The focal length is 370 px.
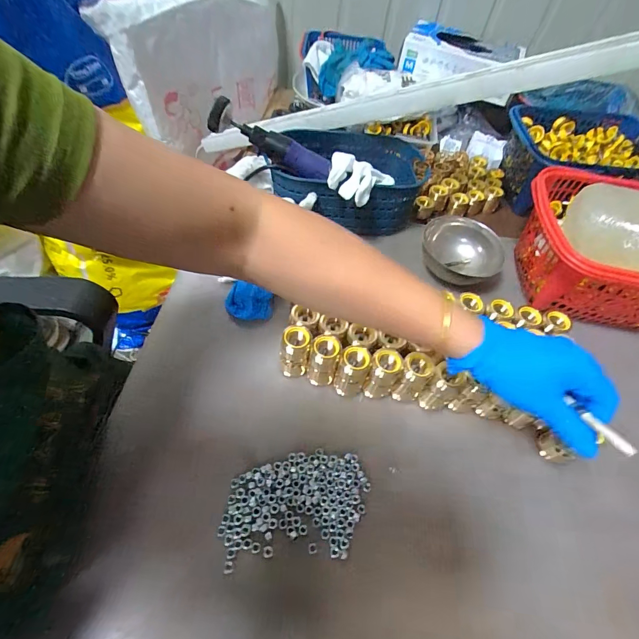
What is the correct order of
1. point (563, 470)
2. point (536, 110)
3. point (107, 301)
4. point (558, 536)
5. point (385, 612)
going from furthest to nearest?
point (536, 110)
point (107, 301)
point (563, 470)
point (558, 536)
point (385, 612)

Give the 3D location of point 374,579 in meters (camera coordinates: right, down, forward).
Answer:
(0.047, 0.224, 0.317)

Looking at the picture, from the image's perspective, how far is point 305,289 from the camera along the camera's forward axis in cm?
29.4

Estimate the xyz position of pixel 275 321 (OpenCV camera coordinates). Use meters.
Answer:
(-0.051, 0.002, 0.433)

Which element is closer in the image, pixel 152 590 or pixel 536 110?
pixel 152 590

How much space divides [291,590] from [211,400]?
0.193m

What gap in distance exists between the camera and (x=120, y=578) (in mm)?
321

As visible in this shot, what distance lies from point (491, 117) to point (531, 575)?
665 mm

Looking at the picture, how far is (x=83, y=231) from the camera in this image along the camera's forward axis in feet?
0.741

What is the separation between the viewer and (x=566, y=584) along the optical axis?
12.33 inches

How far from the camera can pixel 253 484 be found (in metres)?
0.336

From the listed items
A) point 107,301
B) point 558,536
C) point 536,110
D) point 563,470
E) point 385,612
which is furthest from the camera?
point 536,110

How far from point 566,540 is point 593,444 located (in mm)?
113

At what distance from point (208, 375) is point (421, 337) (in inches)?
9.44

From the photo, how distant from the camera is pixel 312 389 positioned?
0.409 meters

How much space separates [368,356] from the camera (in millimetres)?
383

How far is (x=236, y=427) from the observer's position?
15.50 inches

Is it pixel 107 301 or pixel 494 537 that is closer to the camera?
pixel 494 537

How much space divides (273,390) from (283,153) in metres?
0.323

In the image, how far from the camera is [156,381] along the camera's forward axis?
39.8 centimetres

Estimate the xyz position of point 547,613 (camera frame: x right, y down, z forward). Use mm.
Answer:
(186, 239, 299)

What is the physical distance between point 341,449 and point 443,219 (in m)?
0.361
